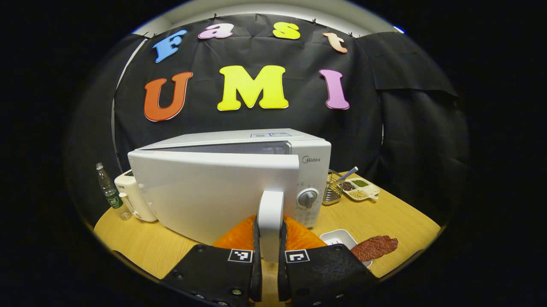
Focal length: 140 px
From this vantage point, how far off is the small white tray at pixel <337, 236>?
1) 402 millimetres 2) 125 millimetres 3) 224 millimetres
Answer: 3) 224 millimetres
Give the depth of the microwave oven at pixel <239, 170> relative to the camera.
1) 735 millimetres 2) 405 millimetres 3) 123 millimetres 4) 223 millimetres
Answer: 3) 123 millimetres
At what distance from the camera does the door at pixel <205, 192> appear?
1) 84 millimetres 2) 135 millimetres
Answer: 2) 135 millimetres
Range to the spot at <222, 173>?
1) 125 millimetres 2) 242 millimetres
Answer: 1) 125 millimetres
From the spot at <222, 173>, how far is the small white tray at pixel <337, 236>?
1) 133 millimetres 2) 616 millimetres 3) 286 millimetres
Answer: 3) 286 millimetres
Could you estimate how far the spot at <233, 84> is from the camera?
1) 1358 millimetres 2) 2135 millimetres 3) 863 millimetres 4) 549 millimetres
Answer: 4) 549 millimetres
